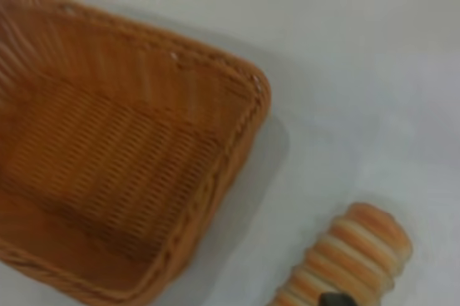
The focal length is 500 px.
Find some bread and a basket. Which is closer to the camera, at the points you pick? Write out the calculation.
Bread: pixel (356, 259), depth ≈ 35.1 cm
Basket: pixel (102, 129), depth ≈ 48.7 cm
Compare the depths: 35.1 < 48.7
Closer: bread
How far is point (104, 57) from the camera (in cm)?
45.7
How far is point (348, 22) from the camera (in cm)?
46.9
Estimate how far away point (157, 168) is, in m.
0.460
